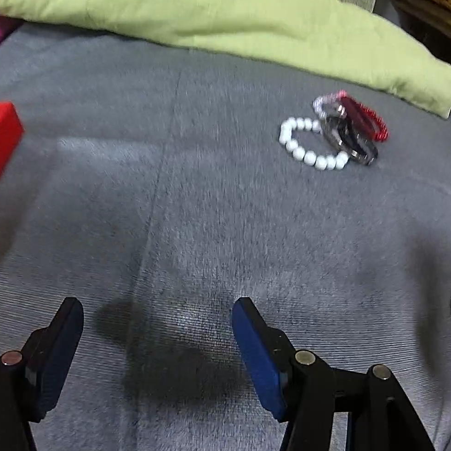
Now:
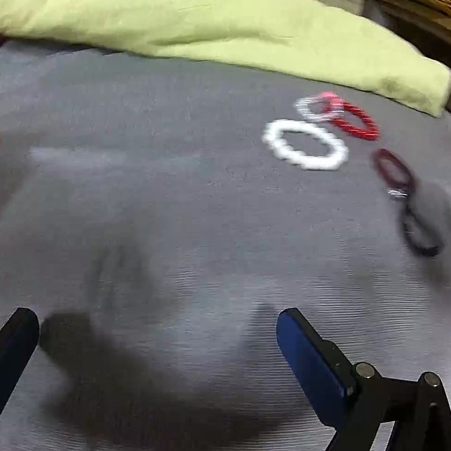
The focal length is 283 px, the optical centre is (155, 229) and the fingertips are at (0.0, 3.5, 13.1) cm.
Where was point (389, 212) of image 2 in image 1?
[393, 214]
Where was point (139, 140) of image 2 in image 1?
[161, 134]
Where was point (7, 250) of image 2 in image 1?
[41, 241]
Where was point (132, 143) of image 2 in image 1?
[154, 136]
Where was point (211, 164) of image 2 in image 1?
[229, 160]
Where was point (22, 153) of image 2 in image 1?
[48, 143]
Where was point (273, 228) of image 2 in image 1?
[286, 226]
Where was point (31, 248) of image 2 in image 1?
[66, 240]
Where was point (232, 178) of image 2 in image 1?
[248, 175]
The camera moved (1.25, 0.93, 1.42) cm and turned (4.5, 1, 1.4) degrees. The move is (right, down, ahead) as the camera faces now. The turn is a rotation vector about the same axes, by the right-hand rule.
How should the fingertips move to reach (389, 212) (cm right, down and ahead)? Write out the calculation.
Match in image 1: (393, 214)
Lens distortion: too large to triangulate
Depth by eye ≈ 15.4 cm
Right of the camera ≈ 17.1 cm
Down from the camera ≈ -1.3 cm
Offset = (right, down, depth) - fingertips = (17.1, -1.3, 15.4) - (0.0, 3.5, 13.1) = (17.1, -4.8, 2.3) cm
Between the fingers? no
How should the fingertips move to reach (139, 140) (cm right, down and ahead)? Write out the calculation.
Match in image 1: (161, 134)
Lens distortion: small
With the camera's turn undone = (161, 134) rotated by (-4.5, -1, -1.4) degrees = (154, 158)
Shift in y = 158 - 140 = 18 px
Pixels from centre = 158 - 229 = -71 px
Depth = (focal length × move down - pixels from centre × move ahead) / shift = (283 × 0.93 - (-71) × 1.42) / 18 = (263.19 - (-100.82)) / 18 = 364.01 / 18 = 20.2 cm
Right of the camera ≈ -1.2 cm
Down from the camera ≈ -6.6 cm
Offset = (right, down, depth) - fingertips = (-1.2, -6.6, 20.2) - (0.0, 3.5, 13.1) = (-1.2, -10.1, 7.1) cm
Between the fingers? no
